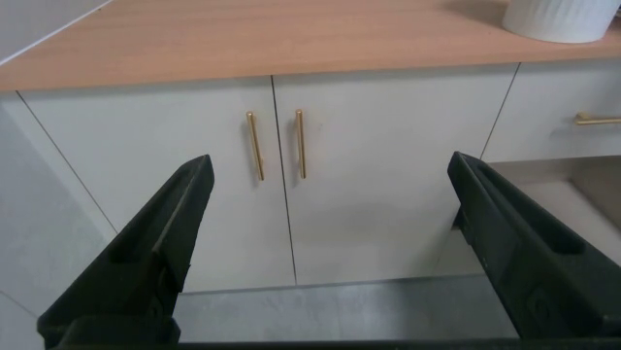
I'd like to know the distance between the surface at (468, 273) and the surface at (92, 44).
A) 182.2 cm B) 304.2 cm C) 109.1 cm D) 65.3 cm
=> C
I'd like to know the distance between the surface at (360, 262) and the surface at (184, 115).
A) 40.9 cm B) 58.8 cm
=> B
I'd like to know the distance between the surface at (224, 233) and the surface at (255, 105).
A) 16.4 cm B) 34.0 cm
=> B
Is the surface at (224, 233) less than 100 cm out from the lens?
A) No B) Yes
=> B
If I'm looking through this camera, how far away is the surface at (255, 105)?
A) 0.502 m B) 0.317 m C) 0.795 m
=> A
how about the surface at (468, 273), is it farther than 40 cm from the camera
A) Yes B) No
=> A
